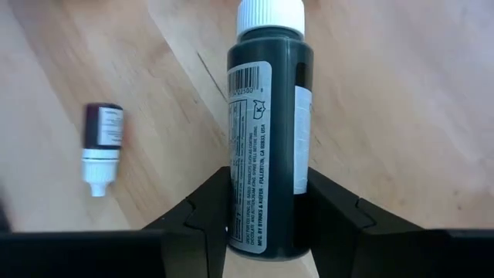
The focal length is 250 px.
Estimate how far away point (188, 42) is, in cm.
14.4
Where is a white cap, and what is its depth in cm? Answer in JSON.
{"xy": [261, 12], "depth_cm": 9.2}
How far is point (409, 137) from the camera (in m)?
0.124
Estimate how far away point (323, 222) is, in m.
0.080
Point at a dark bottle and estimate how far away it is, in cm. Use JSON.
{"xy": [272, 55], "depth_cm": 8.7}
